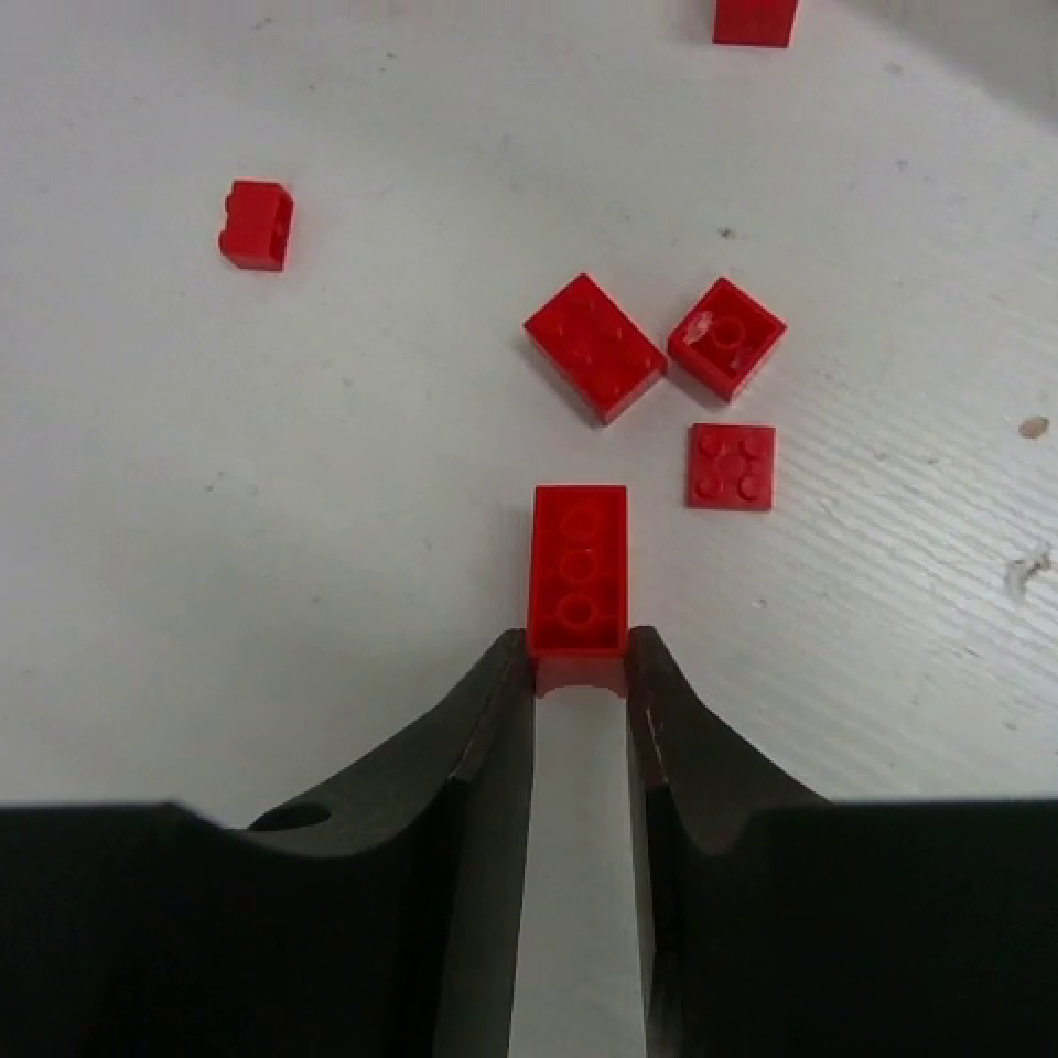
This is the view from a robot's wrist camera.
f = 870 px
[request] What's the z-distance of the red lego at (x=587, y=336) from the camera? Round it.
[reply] 16 centimeters.
